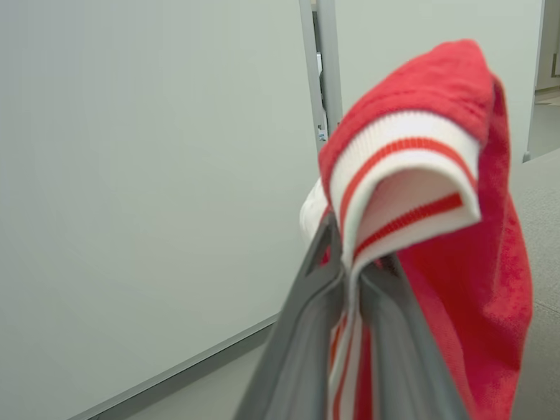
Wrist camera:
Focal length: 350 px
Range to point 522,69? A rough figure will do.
approximately 109 centimeters
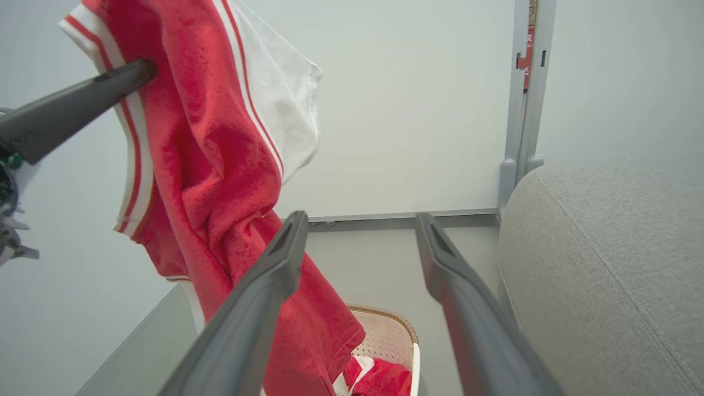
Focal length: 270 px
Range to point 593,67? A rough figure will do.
approximately 60 centimeters
